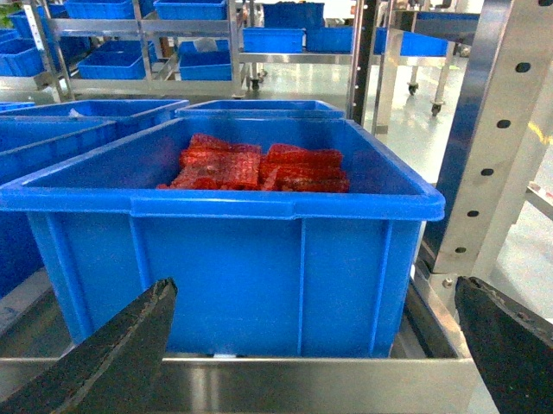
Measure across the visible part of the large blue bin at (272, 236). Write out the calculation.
Actual size ≈ 30.6 cm
Opposite edges: (34, 232), (416, 239)
Apparent size = √((416 - 34)² + (239 - 232)²) = 382 px
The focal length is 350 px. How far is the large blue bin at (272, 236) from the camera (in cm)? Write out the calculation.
Depth = focal length × actual size / apparent size = 350 × 30.6 / 382 = 28.0 cm
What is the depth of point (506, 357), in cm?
8.2
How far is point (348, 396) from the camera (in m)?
0.303
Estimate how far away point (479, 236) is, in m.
0.383
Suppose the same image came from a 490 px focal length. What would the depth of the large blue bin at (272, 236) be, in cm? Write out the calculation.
Depth = focal length × actual size / apparent size = 490 × 30.6 / 382 = 39.3 cm
